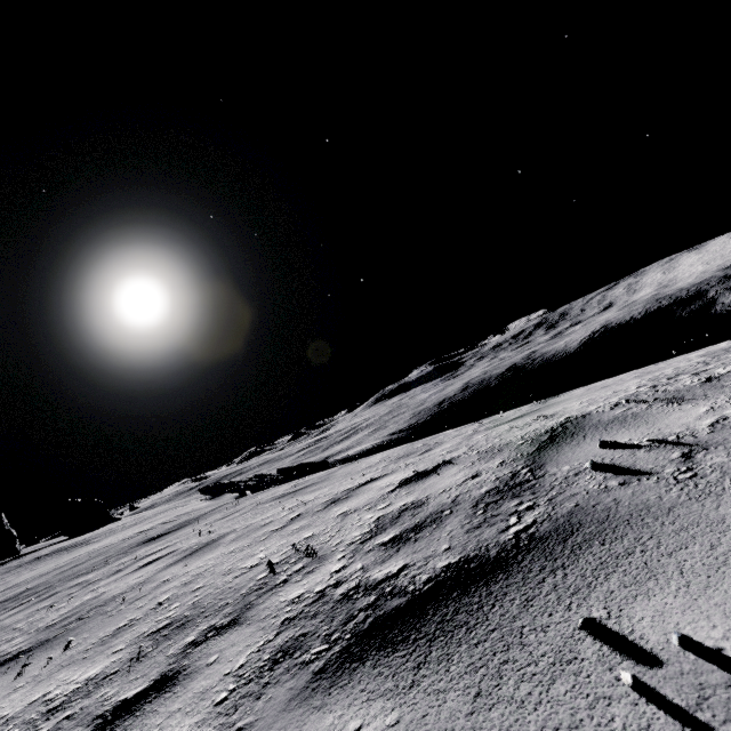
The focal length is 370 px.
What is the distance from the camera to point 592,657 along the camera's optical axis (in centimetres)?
83

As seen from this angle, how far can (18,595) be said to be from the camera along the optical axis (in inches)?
342

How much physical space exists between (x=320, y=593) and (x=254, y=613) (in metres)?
0.40

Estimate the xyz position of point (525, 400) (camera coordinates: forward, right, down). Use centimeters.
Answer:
(7769, 3411, 740)

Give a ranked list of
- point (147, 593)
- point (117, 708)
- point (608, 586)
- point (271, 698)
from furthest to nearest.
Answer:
point (147, 593), point (117, 708), point (271, 698), point (608, 586)

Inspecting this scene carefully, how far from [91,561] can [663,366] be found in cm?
1285

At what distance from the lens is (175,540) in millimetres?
6348

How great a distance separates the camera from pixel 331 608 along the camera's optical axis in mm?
1583

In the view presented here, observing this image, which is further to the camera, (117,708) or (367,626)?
(117,708)

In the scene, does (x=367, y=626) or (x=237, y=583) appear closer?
(x=367, y=626)

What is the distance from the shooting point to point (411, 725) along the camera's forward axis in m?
0.86

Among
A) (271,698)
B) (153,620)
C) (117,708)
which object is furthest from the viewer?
(153,620)

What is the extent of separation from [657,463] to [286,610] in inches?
71.9

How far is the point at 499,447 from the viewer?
9.92 ft

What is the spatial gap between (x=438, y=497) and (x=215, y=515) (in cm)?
734

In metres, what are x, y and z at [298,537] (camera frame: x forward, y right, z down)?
(2.96, -0.54, 1.39)

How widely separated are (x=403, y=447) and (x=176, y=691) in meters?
5.94

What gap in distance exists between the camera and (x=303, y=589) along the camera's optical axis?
75.1 inches

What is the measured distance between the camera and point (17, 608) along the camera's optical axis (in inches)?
249

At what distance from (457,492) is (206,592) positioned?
1.90m

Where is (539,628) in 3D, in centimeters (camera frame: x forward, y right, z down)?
(98, 47, 71)

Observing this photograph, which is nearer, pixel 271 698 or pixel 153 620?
pixel 271 698

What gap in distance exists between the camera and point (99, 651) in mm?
2318
